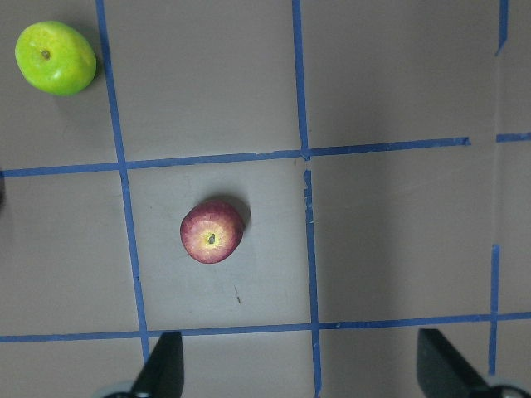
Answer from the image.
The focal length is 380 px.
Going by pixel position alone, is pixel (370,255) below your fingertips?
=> No.
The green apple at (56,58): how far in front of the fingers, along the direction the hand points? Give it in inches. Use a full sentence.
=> Depth-wise, along the approach, the green apple at (56,58) lies in front of the fingers by 11.4 inches.
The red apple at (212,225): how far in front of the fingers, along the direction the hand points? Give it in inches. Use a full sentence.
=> Depth-wise, along the approach, the red apple at (212,225) lies in front of the fingers by 11.4 inches.
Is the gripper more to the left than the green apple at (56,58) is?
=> No.
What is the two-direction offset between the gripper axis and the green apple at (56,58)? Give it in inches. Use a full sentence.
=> In the gripper's own frame, pointing the fingers straight at the green apple at (56,58) calls for a shift of 9.9 inches to the left and 7.3 inches up.
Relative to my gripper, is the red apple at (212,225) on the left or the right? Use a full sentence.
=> In this image, the red apple at (212,225) sits on the gripper's left.
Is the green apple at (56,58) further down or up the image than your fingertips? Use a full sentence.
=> In the image, the green apple at (56,58) appears further up.
